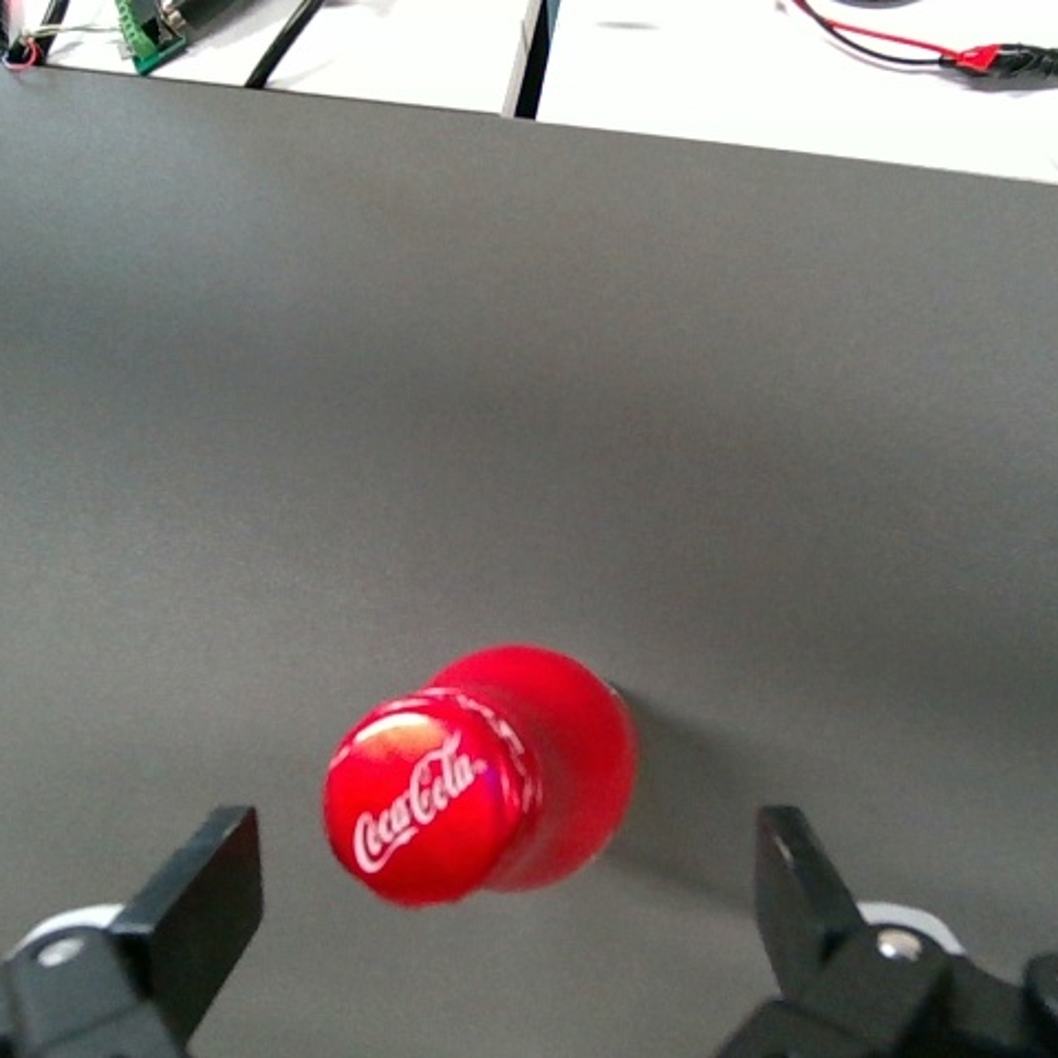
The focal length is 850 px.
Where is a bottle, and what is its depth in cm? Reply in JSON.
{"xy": [486, 781], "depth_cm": 11.1}
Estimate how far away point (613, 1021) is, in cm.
26.7
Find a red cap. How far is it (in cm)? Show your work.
Position in the image: (433, 781)
Endpoints: (363, 880), (490, 710)
Apparent size = √((490 − 363)² + (880 − 710)²) = 212 px
Real size ≈ 2.7 cm
Depth = focal length × real size / apparent size = 850 × 2.7 / 212 = 10.8 cm
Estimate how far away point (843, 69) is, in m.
0.343
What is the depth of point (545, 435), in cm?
31.1
